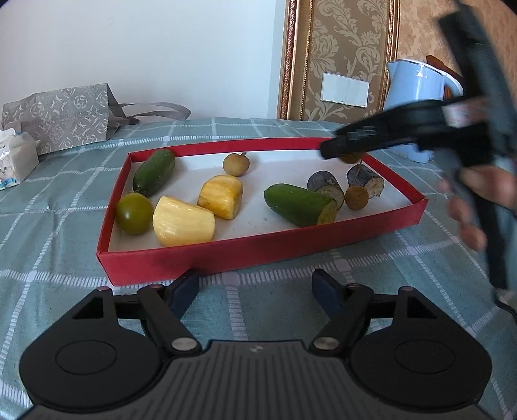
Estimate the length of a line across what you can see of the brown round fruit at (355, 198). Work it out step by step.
Physical span ≈ 2.7 cm
Edge pixels: (355, 210), (357, 185)
Apparent span = √((357 - 355)² + (210 - 185)²) = 25 px
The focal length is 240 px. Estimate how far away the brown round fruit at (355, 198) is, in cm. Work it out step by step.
Depth = focal length × physical span / apparent span = 240 × 2.7 / 25 = 25.9 cm
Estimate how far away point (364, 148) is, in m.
0.141
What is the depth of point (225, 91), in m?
0.670
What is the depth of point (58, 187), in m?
0.255
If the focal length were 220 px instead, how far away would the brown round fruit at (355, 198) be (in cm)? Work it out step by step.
Depth = focal length × physical span / apparent span = 220 × 2.7 / 25 = 23.8 cm
